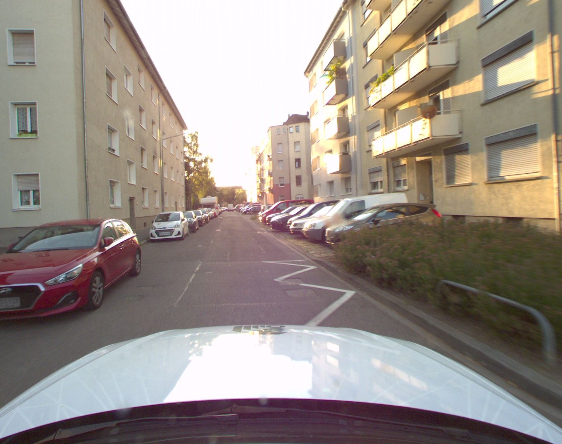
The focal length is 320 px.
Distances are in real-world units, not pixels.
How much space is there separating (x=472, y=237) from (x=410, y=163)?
1128 centimetres

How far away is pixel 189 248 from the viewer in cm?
1248

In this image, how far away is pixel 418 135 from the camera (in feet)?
46.3

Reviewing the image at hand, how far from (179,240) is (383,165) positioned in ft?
41.6

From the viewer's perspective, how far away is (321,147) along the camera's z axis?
3155 centimetres

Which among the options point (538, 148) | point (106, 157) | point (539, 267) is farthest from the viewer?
point (106, 157)

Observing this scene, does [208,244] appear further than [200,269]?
Yes

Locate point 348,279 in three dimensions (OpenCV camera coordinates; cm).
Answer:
(140, 120, 711)

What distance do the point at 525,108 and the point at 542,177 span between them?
2.22 meters

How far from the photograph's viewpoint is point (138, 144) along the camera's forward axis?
22537 millimetres

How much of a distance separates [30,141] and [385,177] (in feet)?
60.1

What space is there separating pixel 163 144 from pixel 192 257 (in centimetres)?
2624

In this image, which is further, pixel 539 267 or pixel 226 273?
pixel 226 273

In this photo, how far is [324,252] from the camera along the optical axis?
10.7 metres

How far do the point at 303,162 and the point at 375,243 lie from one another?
5710 centimetres

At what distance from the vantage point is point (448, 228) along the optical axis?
809 cm

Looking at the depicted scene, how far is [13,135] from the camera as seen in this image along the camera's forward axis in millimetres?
12858

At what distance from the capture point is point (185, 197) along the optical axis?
45.5 metres

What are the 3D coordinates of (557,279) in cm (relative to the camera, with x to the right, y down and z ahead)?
(297, 60, 379)

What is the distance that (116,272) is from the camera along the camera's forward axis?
6.11 meters

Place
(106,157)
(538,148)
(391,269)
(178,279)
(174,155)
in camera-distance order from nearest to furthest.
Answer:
(391,269) → (178,279) → (538,148) → (106,157) → (174,155)

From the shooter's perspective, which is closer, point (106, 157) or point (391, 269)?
point (391, 269)

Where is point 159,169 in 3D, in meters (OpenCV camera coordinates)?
(-11.61, -4.90, 29.44)
